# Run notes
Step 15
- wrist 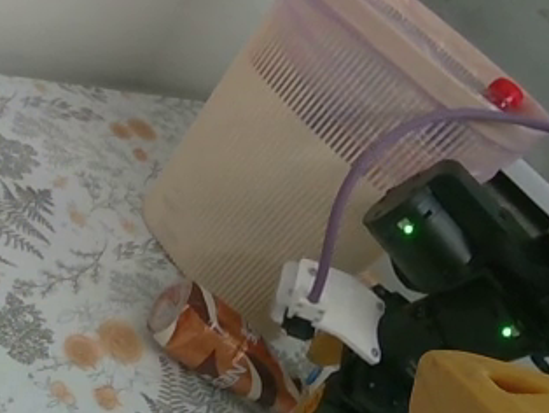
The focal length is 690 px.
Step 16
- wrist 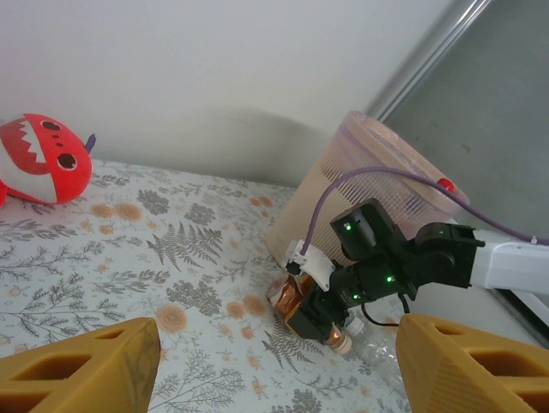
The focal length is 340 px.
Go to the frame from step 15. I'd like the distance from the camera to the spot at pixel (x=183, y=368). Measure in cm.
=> 57.6 centimeters.
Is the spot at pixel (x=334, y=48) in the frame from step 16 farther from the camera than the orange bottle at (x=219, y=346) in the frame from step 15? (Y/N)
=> Y.
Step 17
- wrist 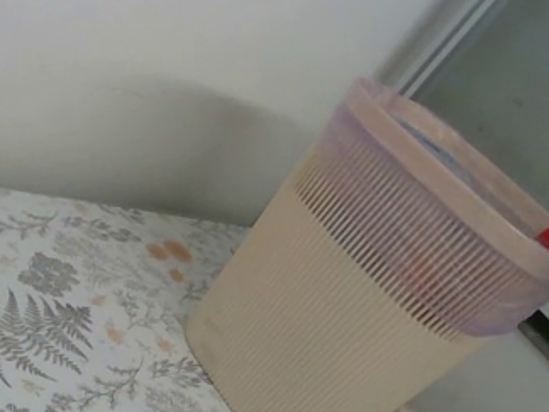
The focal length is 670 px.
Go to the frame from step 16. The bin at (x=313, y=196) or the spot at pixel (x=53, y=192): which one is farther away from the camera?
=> The bin at (x=313, y=196).
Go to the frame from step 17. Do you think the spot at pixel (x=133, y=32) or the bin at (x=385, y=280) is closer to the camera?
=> The bin at (x=385, y=280).
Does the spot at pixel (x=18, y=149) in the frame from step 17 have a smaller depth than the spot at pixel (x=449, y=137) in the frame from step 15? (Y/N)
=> N.
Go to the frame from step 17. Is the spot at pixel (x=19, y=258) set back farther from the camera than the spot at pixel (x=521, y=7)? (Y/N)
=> N.
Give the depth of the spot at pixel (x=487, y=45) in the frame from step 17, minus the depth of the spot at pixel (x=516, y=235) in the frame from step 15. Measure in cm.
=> 56.6 centimeters.
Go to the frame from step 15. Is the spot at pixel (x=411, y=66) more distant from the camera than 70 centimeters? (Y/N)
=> N.
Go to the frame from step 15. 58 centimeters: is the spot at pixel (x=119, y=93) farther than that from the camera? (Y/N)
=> Y.
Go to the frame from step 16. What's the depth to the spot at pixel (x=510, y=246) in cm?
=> 37.5 centimeters.
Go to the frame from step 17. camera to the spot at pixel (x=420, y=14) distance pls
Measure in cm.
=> 100.7 centimeters.
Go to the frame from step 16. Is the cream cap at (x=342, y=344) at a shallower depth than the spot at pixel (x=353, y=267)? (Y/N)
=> N.
